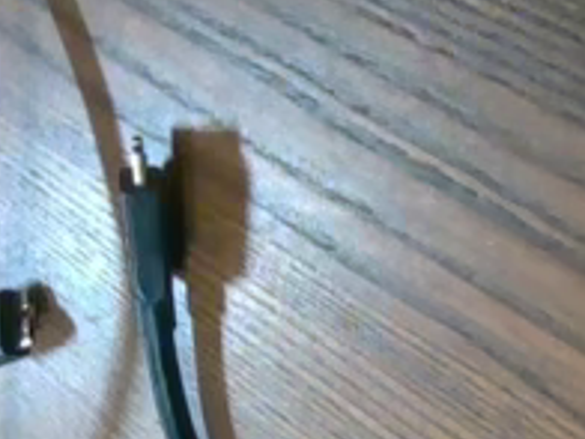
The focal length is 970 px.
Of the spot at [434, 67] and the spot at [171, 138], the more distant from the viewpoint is the spot at [171, 138].
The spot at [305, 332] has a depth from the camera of 16.2 cm.
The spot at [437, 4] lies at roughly 13.0 cm from the camera.
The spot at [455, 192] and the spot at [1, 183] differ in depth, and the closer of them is the spot at [455, 192].
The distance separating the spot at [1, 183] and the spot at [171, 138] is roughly 6.3 cm.
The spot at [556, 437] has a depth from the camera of 12.9 cm.
